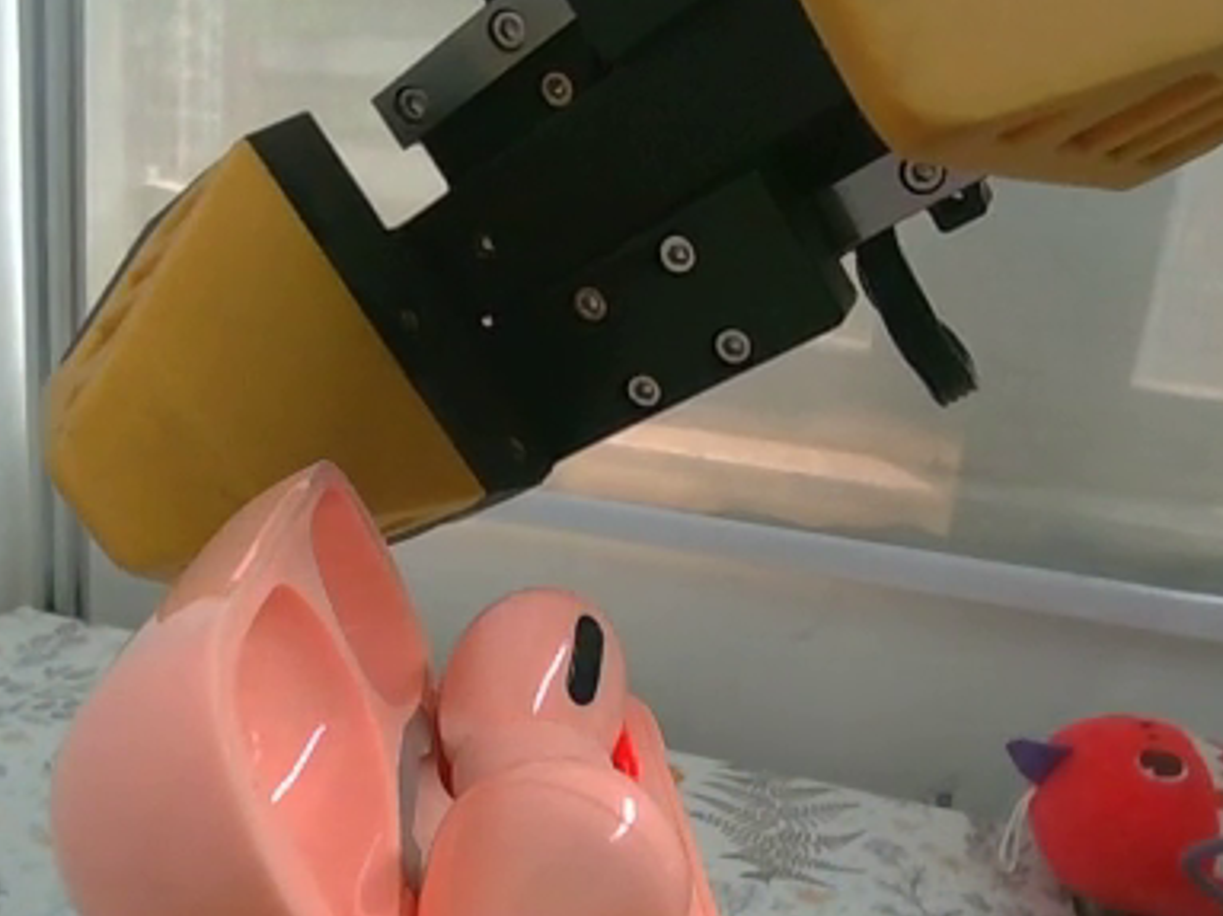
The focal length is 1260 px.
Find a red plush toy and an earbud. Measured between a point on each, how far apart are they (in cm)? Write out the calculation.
Red plush toy: at (1144, 809), depth ≈ 59.9 cm
Earbud: at (554, 904), depth ≈ 6.5 cm
Offset across the image ≈ 31.4 cm
Depth offset = 59.9 − 6.5 = 53.4 cm
Total distance = √(offset across the image² + depth offset²) = √(31.4² + 53.4²) = 61.9 cm
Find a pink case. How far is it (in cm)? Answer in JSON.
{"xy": [228, 773], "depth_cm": 6.2}
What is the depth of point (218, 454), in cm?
14.5
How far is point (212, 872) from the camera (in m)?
0.06
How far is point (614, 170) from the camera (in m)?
0.17
